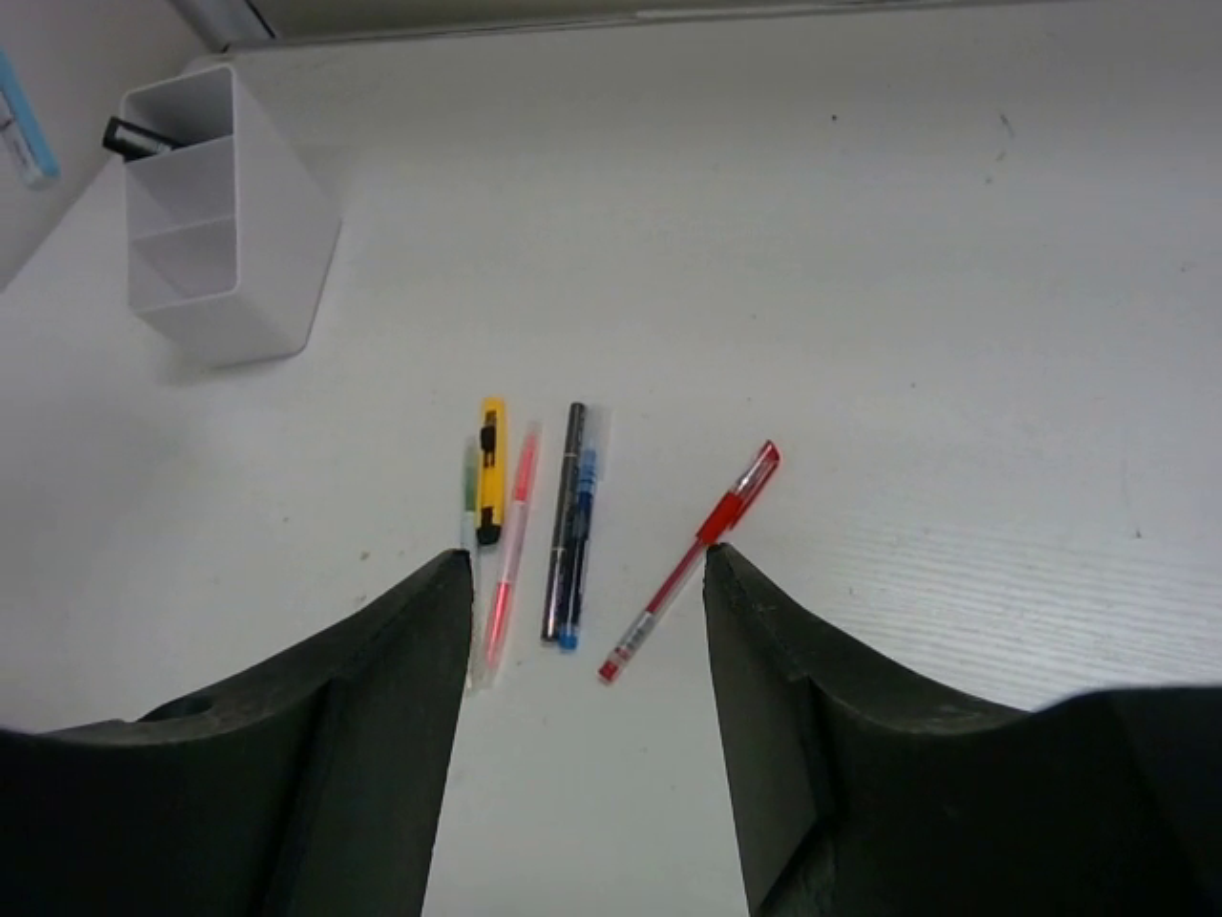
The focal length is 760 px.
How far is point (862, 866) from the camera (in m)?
0.060
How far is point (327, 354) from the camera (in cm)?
53.8
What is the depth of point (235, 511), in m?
0.492
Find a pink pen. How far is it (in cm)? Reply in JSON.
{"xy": [516, 526], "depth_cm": 42.2}
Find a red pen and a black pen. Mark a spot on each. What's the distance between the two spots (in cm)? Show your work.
Red pen: pixel (736, 501), depth: about 39.4 cm
Black pen: pixel (558, 568), depth: about 40.1 cm
Offset in the image plane: about 10.0 cm
Depth offset = 40.1 - 39.4 = 0.7 cm
Total distance = sqrt(offset in the image plane^2 + depth offset^2) = sqrt(10.0^2 + 0.7^2) = 10.0 cm
